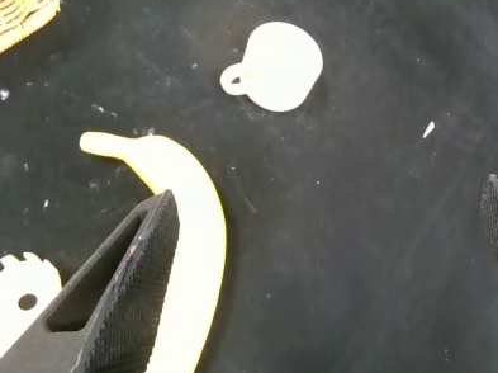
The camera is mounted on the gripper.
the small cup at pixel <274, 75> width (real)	5.1 centimeters
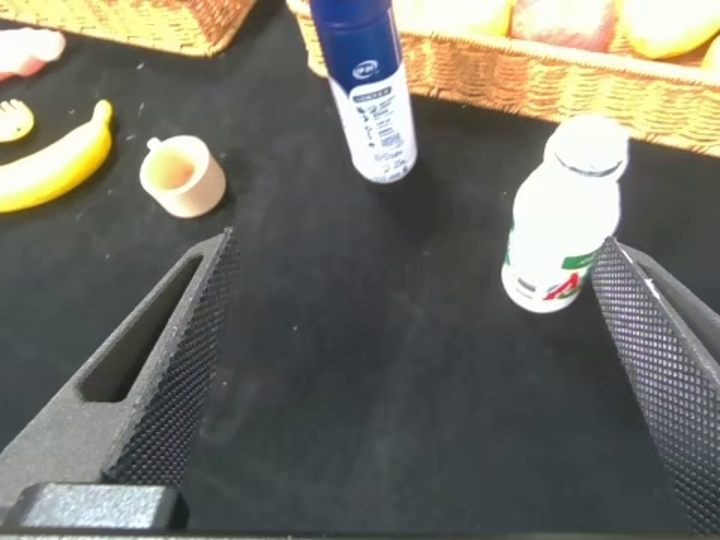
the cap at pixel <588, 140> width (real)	3.1 centimeters
